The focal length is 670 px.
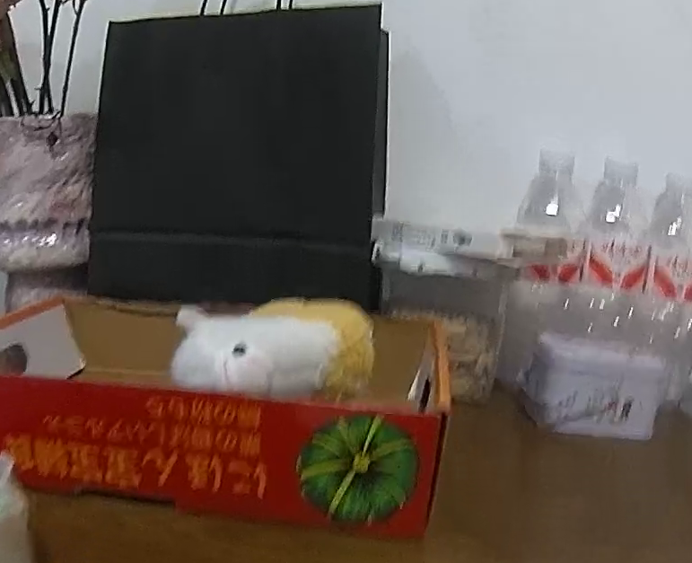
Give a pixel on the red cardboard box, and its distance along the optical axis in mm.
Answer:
[177, 459], 325 mm

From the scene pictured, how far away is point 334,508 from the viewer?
1.053 ft

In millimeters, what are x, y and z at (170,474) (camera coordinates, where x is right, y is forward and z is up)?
(-92, 328, -98)

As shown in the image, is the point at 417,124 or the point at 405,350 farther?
the point at 417,124

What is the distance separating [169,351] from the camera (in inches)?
22.02

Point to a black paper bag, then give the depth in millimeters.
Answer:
[240,153], 550 millimeters

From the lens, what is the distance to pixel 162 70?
55.6 cm

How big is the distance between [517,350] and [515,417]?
3.24 inches

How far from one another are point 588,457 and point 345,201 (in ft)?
0.885

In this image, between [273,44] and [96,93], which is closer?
[273,44]

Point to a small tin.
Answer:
(594, 382)

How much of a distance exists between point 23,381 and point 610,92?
0.566m

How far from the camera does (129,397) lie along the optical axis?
0.321 metres

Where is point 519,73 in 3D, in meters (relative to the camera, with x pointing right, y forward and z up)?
(0.166, 0.616, 0.209)

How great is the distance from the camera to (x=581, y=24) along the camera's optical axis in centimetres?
59.9

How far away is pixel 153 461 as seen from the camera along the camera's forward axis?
0.327 metres

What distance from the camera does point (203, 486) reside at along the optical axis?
0.327m

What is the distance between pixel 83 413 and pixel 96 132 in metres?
0.354

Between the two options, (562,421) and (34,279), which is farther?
(34,279)

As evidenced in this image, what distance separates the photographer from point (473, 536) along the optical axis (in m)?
0.329
